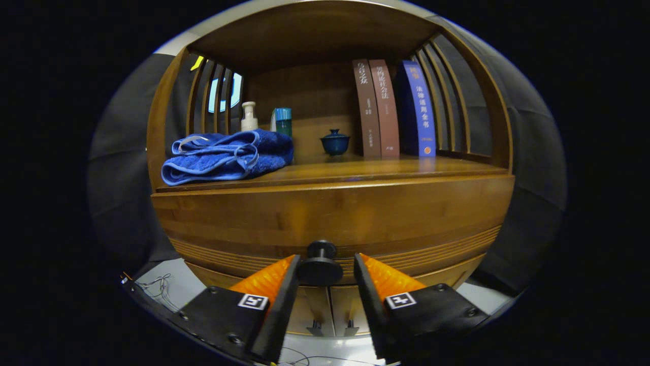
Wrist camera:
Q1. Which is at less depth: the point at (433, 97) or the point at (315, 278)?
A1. The point at (315, 278).

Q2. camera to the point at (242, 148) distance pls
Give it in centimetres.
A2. Around 15.5 cm.

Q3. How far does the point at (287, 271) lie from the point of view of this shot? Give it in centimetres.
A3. Around 11.0 cm.

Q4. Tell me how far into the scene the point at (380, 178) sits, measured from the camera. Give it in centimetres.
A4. Around 13.8 cm.

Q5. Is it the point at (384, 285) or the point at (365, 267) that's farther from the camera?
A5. The point at (365, 267).

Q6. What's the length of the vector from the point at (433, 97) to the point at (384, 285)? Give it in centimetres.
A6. Around 42.2 cm.

